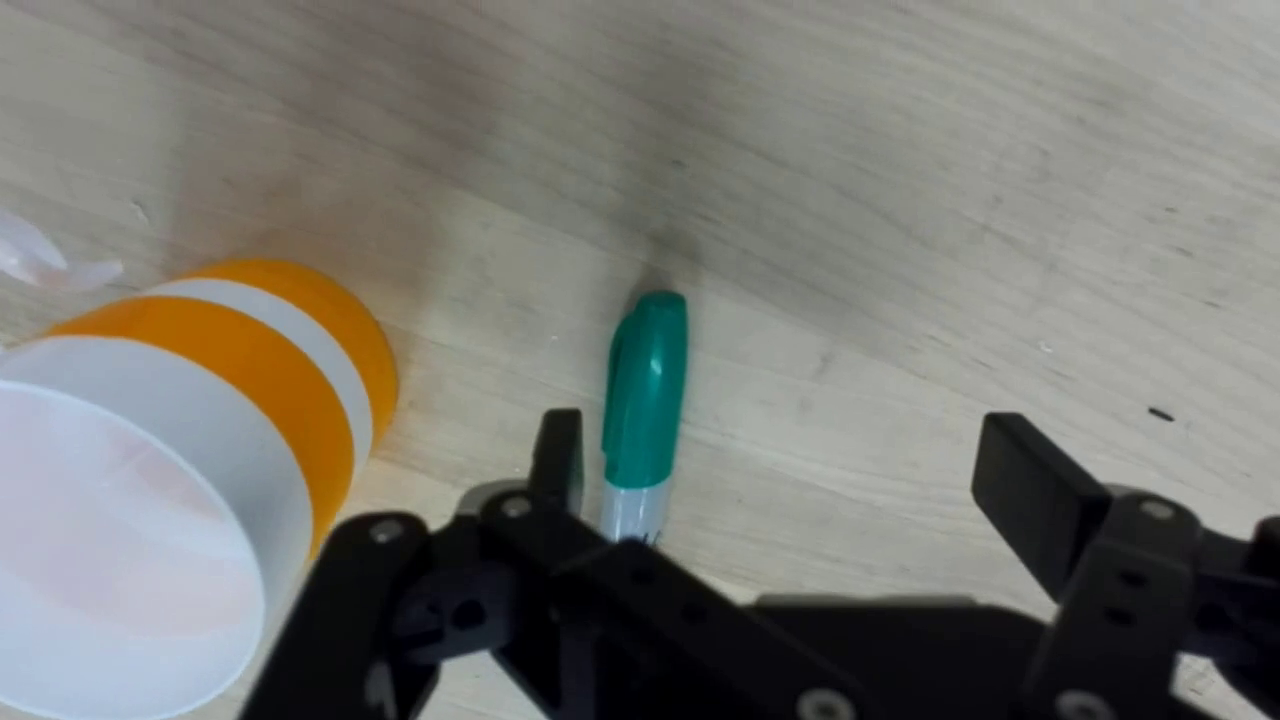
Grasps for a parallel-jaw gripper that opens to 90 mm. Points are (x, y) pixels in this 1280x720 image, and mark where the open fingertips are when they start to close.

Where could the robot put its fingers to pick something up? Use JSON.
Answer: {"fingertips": [[564, 397], [718, 412]]}

